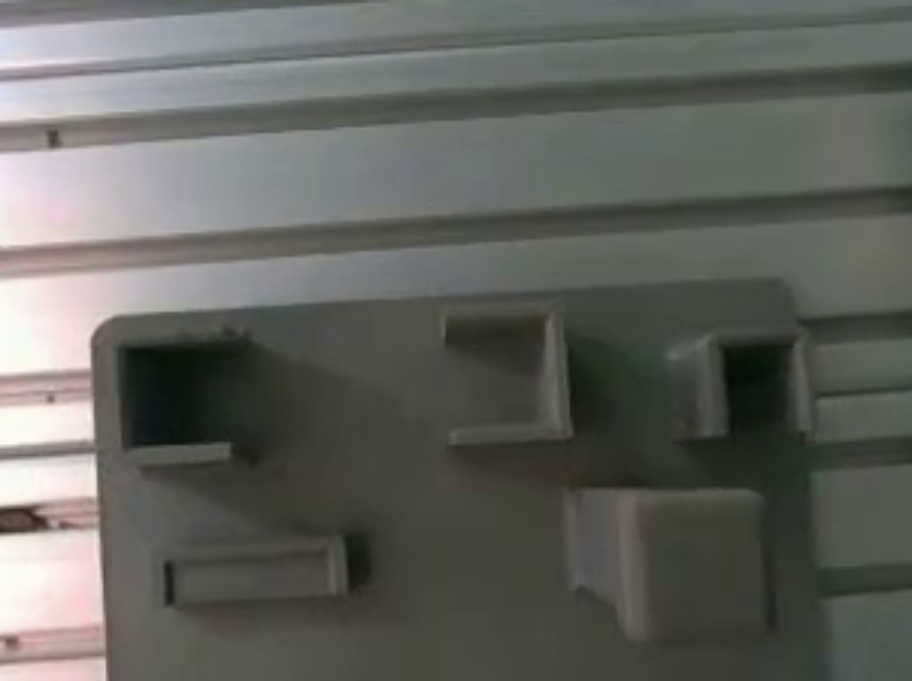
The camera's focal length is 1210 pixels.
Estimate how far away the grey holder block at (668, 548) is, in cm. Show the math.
True size ≈ 2.9 cm
Edge pixels: (668, 491), (668, 643)
Size in the image = 643 - 491 = 152 px
Depth = focal length × true size / size in the image = 1210 × 2.9 / 152 = 23.1 cm
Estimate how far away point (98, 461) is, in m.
0.365
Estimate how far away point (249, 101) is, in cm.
37.7
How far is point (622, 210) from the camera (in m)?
0.378
